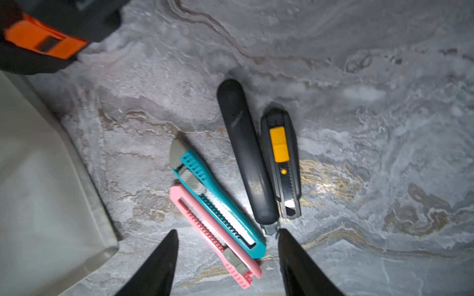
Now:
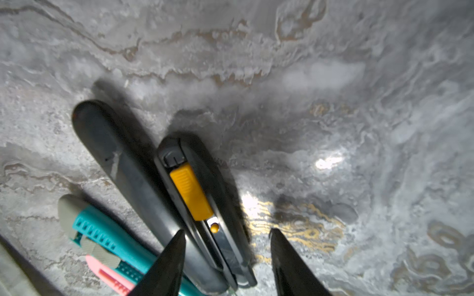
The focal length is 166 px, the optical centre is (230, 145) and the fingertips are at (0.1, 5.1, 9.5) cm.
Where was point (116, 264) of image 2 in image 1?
[202, 191]
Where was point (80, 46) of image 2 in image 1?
[228, 49]
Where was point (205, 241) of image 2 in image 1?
[276, 178]
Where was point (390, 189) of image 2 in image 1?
[390, 162]
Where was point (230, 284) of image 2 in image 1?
[281, 215]
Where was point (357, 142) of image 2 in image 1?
[377, 131]
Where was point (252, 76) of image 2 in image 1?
[327, 86]
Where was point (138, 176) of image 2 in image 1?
[247, 129]
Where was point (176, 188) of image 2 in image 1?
[270, 139]
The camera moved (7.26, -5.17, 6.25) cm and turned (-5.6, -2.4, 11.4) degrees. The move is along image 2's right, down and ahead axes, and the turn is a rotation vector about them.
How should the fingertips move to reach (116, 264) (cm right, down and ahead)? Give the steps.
Same point in image 1: (202, 191)
Lens distortion: small
Without the rotation = (202, 191) rotated by (5.6, 2.4, -11.4) degrees = (217, 178)
Parallax in x = 217 - 116 = 101 px
Pixels from centre = 217 - 230 = -13 px
Depth = (focal length * move right - pixels from centre * move ahead) / parallax = (166 * 7.26 - (-13) * 6.25) / 101 = (1205.16 - (-81.25)) / 101 = 1286.41 / 101 = 12.7 cm
Right of the camera ≈ -8.7 cm
Down from the camera ≈ 8.5 cm
From the fingertips = (right, down, depth) - fingertips = (-8.7, 8.5, 12.7) - (0.1, 5.1, 9.5) = (-8.8, 3.4, 3.2) cm
Is that point where the fingertips would close? no
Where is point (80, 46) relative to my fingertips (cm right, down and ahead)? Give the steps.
Same point in image 1: (228, 49)
Lens distortion: small
Without the rotation = (228, 49) rotated by (5.6, 2.4, -11.4) degrees = (213, 28)
Parallax in x = 213 - 80 = 133 px
Pixels from centre = 213 - 230 = -17 px
Depth = (focal length * move right - pixels from centre * move ahead) / parallax = (166 * 7.26 - (-17) * 6.25) / 133 = (1205.16 - (-106.25)) / 133 = 1311.41 / 133 = 9.9 cm
Right of the camera ≈ -9.0 cm
Down from the camera ≈ -5.5 cm
From the fingertips = (right, down, depth) - fingertips = (-9.0, -5.5, 9.9) - (0.1, 5.1, 9.5) = (-9.1, -10.6, 0.4) cm
Is that point where the fingertips would close? no
